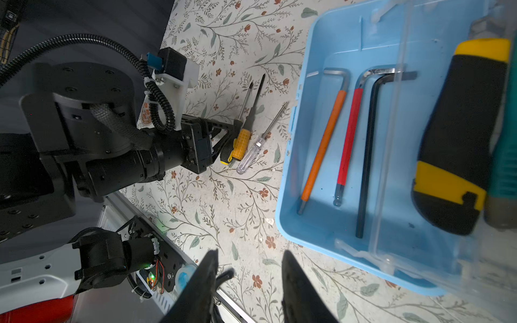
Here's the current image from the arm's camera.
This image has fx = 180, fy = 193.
Would the black hex key at (366, 156) need a longer hook than the thick black-and-yellow handle at (458, 140) to pull it in to the camera?
yes
A puck slides from the thick black-and-yellow handle at (458, 140) horizontally toward the right border of the image. Will it go over the image's central vertical line?
no
Measuring the black hex key at (366, 156)'s sideways offset from the gripper along the camera's right-to-left axis, is it positive or negative?
negative
Which sideways direction, right or left, would not bring the gripper nearer to the black hex key at (366, 156) as the camera sees it?
left
Should a planner that only sees the left half of the picture be able to grasp the thick black-and-yellow handle at (458, 140)?
no
